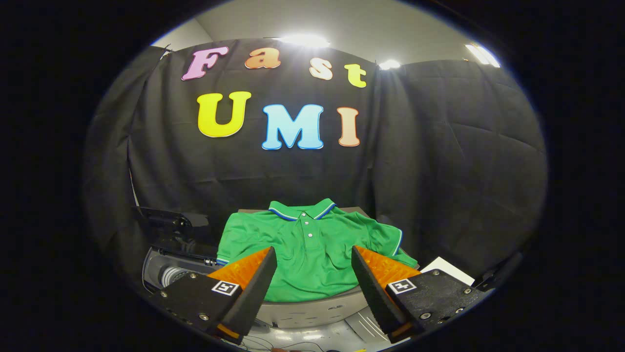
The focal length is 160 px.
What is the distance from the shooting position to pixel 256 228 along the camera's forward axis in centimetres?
31.9

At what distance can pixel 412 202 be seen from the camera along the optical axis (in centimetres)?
86.9

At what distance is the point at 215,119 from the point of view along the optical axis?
2.333 feet

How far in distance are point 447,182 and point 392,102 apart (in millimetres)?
742

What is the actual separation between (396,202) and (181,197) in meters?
1.352

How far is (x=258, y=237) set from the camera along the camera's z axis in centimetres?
29.2

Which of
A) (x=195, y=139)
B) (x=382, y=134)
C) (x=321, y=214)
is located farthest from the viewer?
(x=382, y=134)

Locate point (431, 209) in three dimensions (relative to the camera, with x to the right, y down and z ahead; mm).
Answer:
(691, 181, 763)

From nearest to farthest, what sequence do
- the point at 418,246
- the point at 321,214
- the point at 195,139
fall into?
1. the point at 321,214
2. the point at 195,139
3. the point at 418,246

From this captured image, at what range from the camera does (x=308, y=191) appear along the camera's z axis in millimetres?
1009

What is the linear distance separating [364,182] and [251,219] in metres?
0.924

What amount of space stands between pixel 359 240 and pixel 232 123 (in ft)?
2.967

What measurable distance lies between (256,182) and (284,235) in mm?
662

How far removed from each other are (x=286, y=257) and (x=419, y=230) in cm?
92.6

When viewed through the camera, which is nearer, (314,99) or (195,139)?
(195,139)

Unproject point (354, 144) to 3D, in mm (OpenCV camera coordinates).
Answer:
(260, -291, 1032)

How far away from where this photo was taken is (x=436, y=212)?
0.734 meters

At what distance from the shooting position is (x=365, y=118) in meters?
1.011

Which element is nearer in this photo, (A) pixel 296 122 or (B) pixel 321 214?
(B) pixel 321 214

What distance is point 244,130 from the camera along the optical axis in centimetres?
81.3

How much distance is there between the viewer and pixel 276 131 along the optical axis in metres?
0.873

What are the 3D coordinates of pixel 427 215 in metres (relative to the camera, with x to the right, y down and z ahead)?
(0.677, 0.233, 0.788)

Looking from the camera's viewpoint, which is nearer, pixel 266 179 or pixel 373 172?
pixel 266 179
